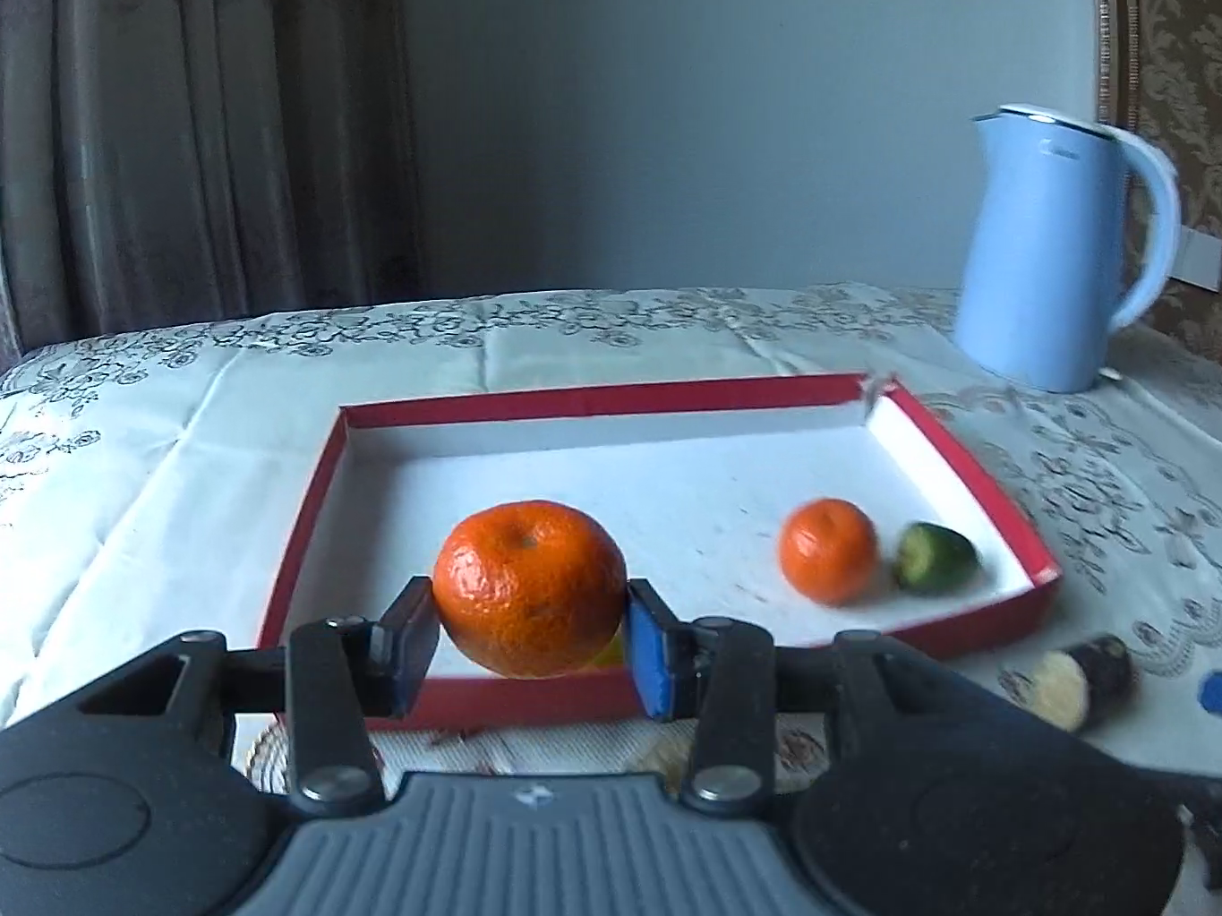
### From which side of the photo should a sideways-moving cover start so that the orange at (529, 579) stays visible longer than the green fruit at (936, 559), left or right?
right

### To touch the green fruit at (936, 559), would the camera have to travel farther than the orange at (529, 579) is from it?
yes

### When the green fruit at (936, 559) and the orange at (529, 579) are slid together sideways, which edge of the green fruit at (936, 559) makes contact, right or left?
left

